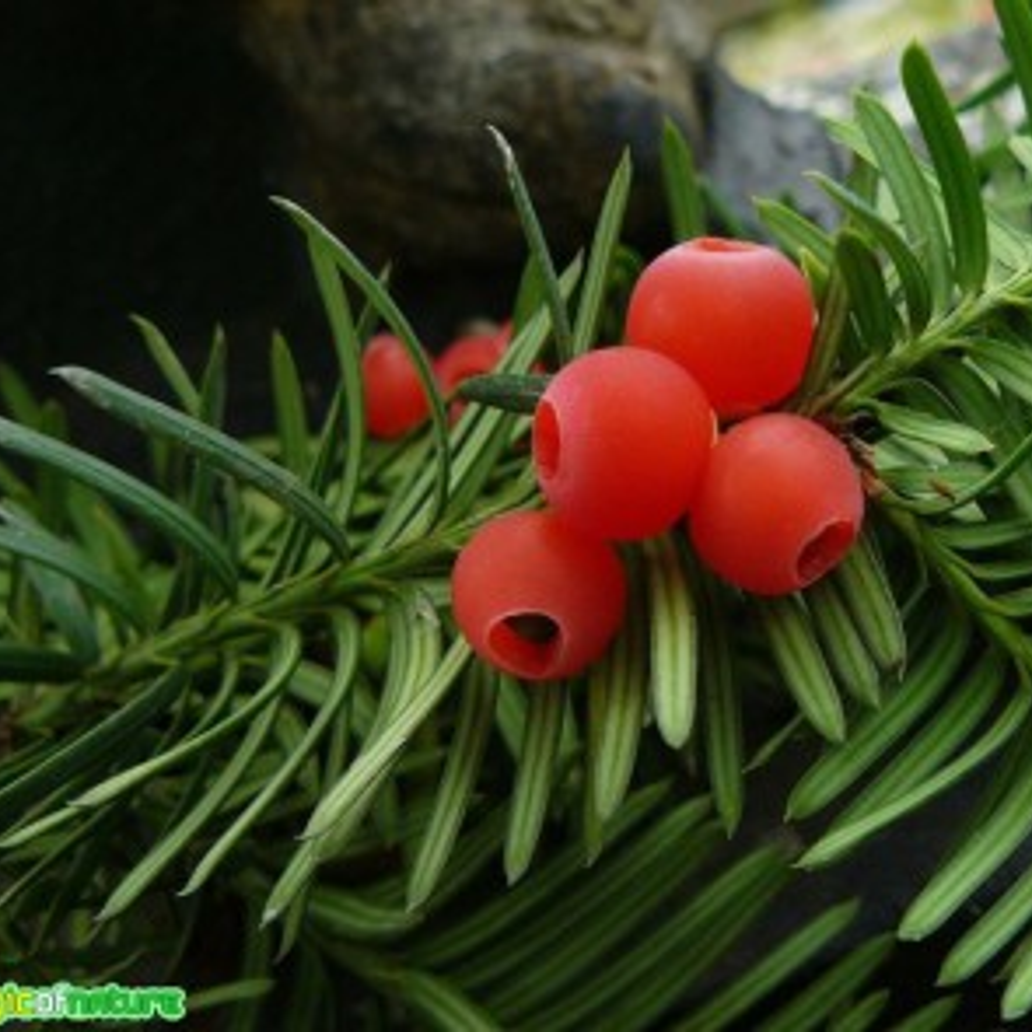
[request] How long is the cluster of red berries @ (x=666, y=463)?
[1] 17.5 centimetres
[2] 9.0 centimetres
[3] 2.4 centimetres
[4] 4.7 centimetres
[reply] [3]
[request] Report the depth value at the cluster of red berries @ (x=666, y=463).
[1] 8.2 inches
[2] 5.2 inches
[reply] [2]
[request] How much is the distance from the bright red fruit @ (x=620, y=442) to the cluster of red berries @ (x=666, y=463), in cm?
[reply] 0.3 centimetres
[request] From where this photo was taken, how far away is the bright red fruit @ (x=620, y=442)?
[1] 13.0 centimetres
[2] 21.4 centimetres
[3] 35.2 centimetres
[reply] [1]
